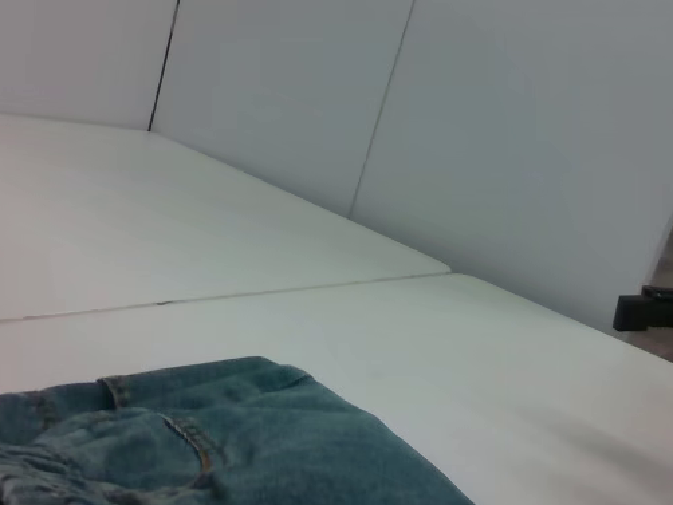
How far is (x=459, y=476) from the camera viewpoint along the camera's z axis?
0.482 m

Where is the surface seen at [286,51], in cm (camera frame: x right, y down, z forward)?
(-7.3, -29.4, 118.8)

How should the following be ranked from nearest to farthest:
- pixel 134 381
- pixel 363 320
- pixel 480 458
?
pixel 134 381, pixel 480 458, pixel 363 320

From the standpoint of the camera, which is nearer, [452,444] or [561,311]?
[452,444]

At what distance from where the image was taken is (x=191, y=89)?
1.296 m

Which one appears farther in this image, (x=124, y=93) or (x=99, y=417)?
(x=124, y=93)

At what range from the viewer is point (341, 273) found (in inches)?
32.80

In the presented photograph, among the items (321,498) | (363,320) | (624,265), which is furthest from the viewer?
(624,265)

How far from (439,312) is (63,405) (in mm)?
473

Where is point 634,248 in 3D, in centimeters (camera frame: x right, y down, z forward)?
(33.2, -0.5, 92.8)

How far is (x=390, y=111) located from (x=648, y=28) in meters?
0.332

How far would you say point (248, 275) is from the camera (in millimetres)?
740

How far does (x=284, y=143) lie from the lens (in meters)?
1.202

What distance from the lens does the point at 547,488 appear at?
501mm

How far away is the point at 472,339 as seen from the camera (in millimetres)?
746

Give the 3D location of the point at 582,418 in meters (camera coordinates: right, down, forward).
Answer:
(0.186, 0.126, 0.630)

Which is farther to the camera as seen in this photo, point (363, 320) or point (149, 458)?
point (363, 320)

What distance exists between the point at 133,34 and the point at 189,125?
0.162 m

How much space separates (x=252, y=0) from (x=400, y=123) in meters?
0.317

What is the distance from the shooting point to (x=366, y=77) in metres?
1.114

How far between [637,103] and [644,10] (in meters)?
0.102

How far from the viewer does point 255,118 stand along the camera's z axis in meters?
1.230

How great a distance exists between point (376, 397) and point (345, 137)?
2.095 feet
